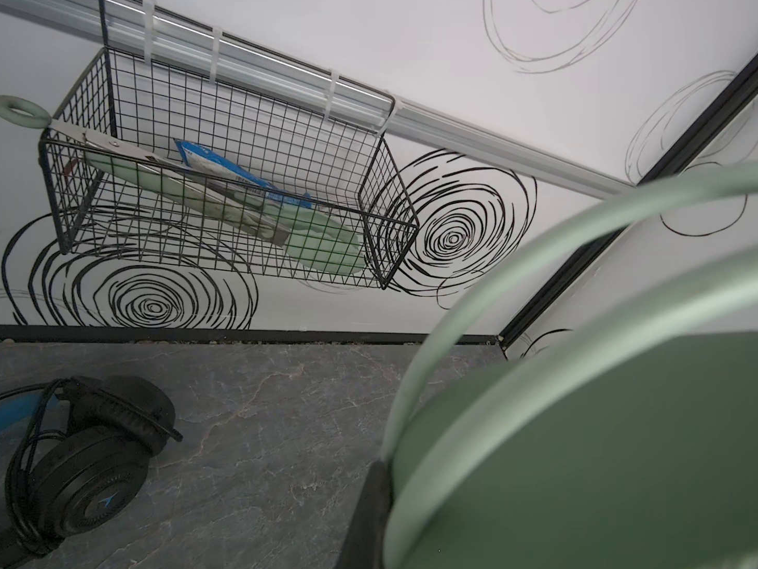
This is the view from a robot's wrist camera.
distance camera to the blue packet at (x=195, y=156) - 30.8 centimeters.
